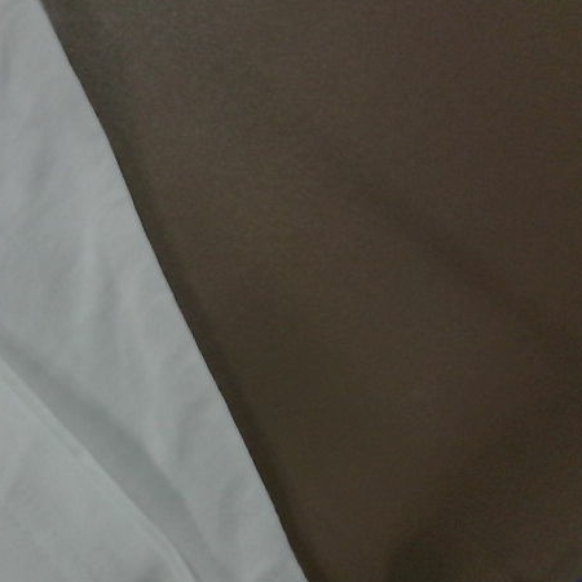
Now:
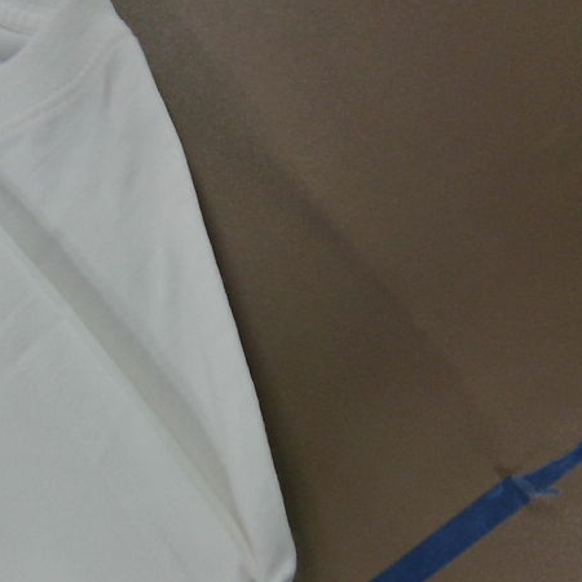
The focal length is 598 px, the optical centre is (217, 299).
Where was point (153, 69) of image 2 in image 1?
[64, 39]
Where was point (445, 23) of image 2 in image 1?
out of view
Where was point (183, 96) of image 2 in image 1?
[101, 74]
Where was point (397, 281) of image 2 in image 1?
[374, 316]
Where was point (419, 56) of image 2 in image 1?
[402, 28]
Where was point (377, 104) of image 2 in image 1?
[348, 87]
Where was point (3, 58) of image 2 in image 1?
out of view
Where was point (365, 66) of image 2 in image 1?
[334, 40]
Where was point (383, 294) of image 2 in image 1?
[356, 332]
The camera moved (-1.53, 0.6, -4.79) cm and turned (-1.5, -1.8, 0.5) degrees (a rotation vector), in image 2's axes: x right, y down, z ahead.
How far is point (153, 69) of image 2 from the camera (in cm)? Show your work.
Match in image 1: (64, 39)
Lens distortion: small
Without the rotation = (64, 39) rotated by (1.5, 1.8, -0.5) degrees = (80, 24)
Shift in x = 80 - 153 = -73 px
Pixels from centre = 80 - 217 = -137 px
Depth = (focal length * move right - pixels from centre * move ahead) / shift = (598 * (-1.53) - (-137) * (-4.79)) / (-73) = (-914.94 - 656.23) / (-73) = -1571.17 / (-73) = 21.5 cm
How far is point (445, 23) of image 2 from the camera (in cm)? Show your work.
Match in image 1: out of view, so can't triangulate
Depth ~ 20.3 cm
